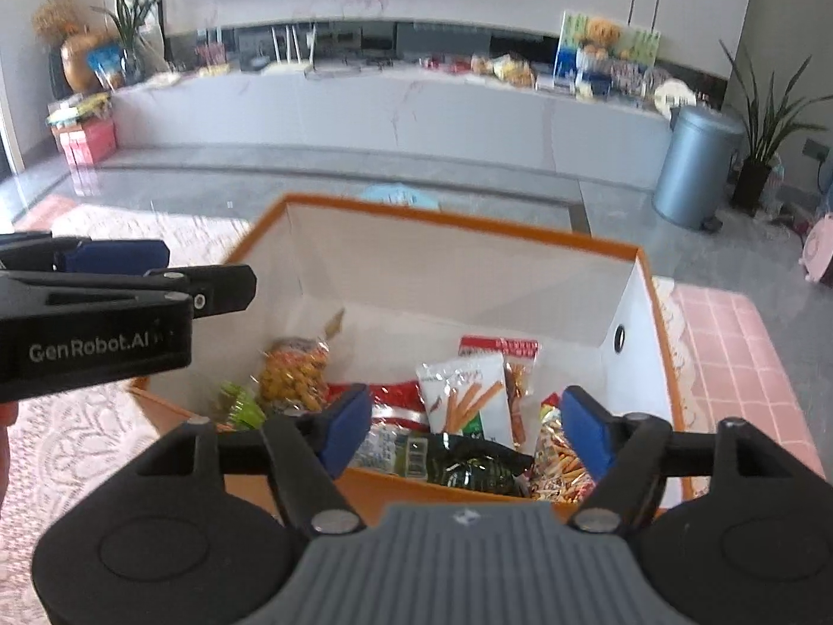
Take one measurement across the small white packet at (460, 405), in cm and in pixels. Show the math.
Actual size ≈ 5.6 cm
Opposite edges: (427, 410), (507, 400)
Size in the image = sqrt((507 - 427)^2 + (410 - 400)^2) = 81 px
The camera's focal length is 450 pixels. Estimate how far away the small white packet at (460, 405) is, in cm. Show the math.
Distance = focal length * actual size / size in the image = 450 * 5.6 / 81 = 31.1 cm
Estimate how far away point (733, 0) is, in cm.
126.8
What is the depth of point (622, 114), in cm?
142.2
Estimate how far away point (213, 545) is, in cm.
4.6
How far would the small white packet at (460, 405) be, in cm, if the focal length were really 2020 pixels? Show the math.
Distance = focal length * actual size / size in the image = 2020 * 5.6 / 81 = 139.7 cm
